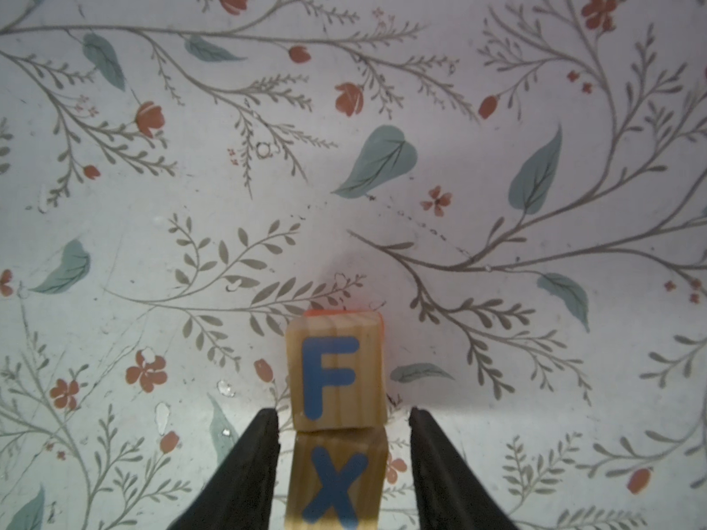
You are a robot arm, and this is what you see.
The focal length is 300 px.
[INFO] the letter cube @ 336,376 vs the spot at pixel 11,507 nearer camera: The letter cube @ 336,376.
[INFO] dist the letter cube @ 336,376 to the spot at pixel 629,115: 140 millimetres.
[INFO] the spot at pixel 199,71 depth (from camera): 110 millimetres.
